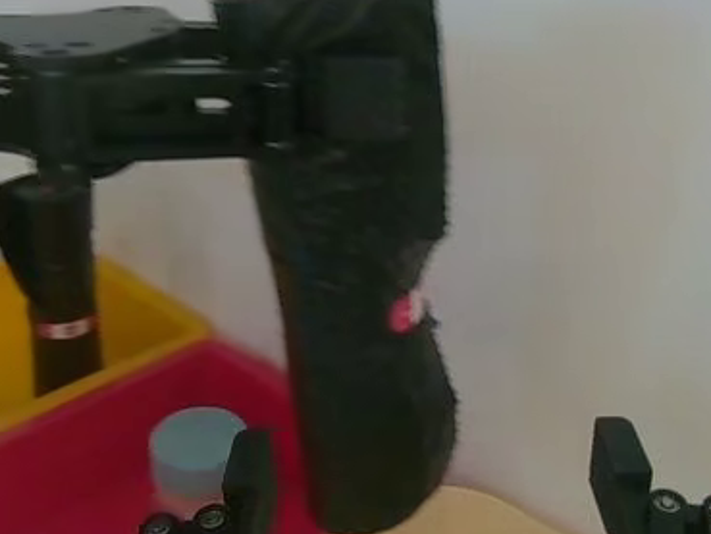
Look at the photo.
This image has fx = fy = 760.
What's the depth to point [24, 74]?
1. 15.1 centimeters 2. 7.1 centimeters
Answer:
1
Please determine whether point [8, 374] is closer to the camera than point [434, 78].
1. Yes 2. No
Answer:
2
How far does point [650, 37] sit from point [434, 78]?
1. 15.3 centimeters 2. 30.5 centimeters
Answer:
1
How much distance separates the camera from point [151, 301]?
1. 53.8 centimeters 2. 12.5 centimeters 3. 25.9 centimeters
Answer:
1
